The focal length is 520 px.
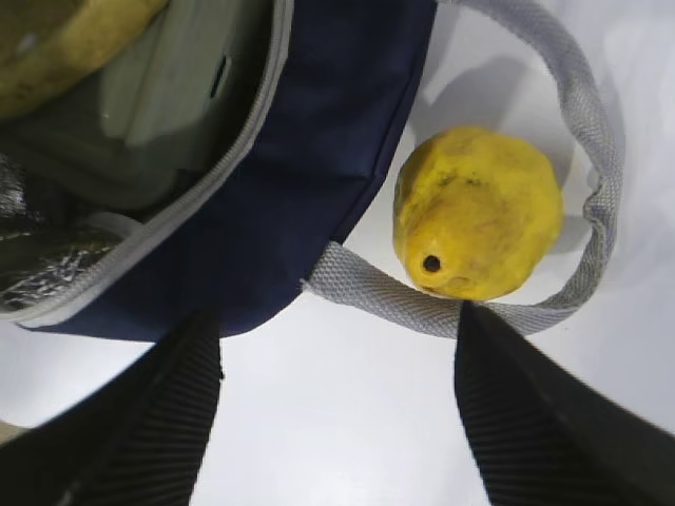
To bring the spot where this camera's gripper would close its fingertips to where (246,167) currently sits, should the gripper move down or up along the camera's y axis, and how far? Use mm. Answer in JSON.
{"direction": "up", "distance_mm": 50}

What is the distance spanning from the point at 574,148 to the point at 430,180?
8.3cm

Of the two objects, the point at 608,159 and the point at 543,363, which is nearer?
the point at 543,363

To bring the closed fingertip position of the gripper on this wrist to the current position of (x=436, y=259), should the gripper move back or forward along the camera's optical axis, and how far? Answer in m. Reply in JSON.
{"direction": "forward", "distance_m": 0.050}

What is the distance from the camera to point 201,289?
0.174m

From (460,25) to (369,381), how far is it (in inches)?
7.20

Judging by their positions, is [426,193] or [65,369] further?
[65,369]

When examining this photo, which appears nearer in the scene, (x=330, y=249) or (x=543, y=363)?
(x=543, y=363)

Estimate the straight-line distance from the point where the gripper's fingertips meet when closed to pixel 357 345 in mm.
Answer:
156

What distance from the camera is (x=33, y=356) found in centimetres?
33.7

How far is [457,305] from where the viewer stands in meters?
0.190

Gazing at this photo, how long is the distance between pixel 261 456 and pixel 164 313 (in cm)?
16.2

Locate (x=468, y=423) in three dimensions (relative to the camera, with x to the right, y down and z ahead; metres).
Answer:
(0.028, 0.041, 0.112)

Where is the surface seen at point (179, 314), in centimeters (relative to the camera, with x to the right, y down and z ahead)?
(-5.3, 2.7, 17.1)

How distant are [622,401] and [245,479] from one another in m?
0.204

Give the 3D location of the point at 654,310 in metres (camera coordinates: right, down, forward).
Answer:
(0.140, 0.034, 0.232)

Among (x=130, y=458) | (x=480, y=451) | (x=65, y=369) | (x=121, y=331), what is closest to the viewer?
(x=130, y=458)

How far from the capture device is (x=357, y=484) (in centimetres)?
28.0

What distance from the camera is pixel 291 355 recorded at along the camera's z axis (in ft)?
0.934

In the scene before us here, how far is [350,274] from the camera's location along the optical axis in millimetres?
184

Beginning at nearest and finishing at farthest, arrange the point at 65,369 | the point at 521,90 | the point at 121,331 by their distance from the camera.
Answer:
the point at 121,331
the point at 521,90
the point at 65,369

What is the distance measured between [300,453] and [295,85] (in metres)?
0.202

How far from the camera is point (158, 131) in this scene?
8.38 inches

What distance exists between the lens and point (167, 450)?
0.089 metres

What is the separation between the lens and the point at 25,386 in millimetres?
342

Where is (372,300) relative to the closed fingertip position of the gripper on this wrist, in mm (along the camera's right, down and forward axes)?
(13, -1, 65)

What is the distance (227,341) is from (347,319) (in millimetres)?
73
